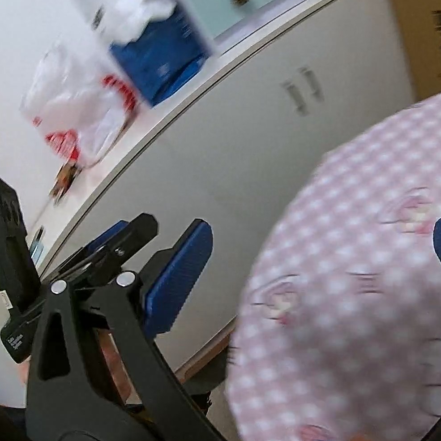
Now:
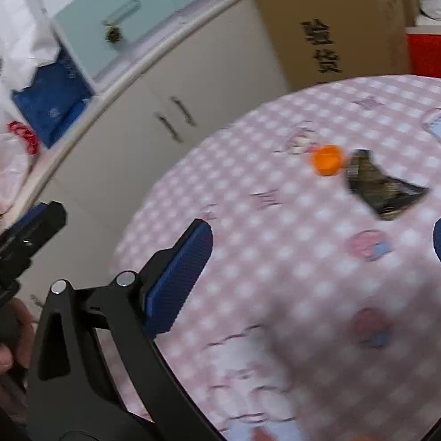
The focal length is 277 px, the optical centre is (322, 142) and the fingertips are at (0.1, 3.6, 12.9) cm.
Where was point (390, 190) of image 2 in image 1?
out of view
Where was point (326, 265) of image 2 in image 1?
out of view
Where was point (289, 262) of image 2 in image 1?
out of view
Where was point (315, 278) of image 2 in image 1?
out of view
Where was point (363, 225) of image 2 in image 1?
out of view
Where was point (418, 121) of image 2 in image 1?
out of view
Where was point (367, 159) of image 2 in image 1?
out of view
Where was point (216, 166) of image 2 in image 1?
[415, 147]
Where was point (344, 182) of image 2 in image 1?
out of view
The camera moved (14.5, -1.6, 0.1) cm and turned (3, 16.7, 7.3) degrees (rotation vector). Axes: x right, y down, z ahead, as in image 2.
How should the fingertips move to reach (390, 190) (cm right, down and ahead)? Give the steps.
Same point in image 1: out of view, so can't triangulate
Estimated depth ≈ 21.1 cm
Right of the camera ≈ 5.3 cm
Down from the camera ≈ 3.8 cm
Offset = (right, down, depth) − fingertips = (5.3, 3.8, 21.1) − (0.1, 3.6, 12.9) = (5.2, 0.2, 8.2) cm
If I closed now, would that point be between the fingertips? no
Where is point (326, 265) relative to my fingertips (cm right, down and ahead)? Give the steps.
Same point in image 1: out of view, so can't triangulate
Estimated depth ≈ 20.0 cm
Right of the camera ≈ 0.3 cm
Down from the camera ≈ 9.5 cm
Offset = (right, down, depth) − fingertips = (0.3, 9.5, 20.0) − (0.1, 3.6, 12.9) = (0.2, 5.9, 7.1) cm
If I closed now, would that point be between the fingertips? no
